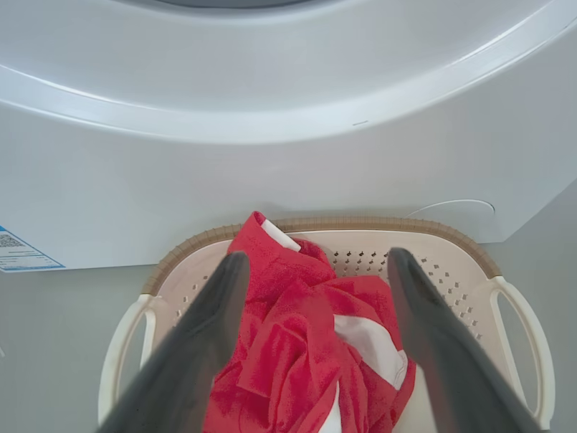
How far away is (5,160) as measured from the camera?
0.838 feet

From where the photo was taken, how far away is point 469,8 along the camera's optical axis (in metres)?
0.189

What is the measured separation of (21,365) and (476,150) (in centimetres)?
52.8

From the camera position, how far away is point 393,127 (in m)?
0.242

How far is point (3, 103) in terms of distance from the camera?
0.709 ft

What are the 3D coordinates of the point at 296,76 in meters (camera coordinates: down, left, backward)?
(-0.090, -0.006, -0.227)

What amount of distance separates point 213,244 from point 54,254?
0.195 m

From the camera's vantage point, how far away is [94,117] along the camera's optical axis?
233mm

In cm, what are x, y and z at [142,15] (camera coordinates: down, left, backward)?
(-10.7, 7.7, -19.4)

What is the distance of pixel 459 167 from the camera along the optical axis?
29.0 centimetres

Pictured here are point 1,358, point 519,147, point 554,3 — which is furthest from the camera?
point 1,358

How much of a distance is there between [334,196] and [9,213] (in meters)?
0.275

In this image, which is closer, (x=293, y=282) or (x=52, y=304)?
(x=293, y=282)

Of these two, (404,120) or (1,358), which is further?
(1,358)

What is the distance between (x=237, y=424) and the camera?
279 millimetres

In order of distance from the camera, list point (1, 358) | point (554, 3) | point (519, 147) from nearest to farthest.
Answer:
point (554, 3)
point (519, 147)
point (1, 358)

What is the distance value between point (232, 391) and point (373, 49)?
0.910 feet

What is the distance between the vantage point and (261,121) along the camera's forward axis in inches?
9.74

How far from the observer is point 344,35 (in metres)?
0.206

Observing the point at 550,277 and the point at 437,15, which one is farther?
the point at 550,277

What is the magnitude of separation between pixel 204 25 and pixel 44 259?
0.328m

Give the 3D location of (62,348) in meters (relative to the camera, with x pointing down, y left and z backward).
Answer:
(0.153, 0.259, -0.423)

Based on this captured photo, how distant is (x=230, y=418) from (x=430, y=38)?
31.5cm
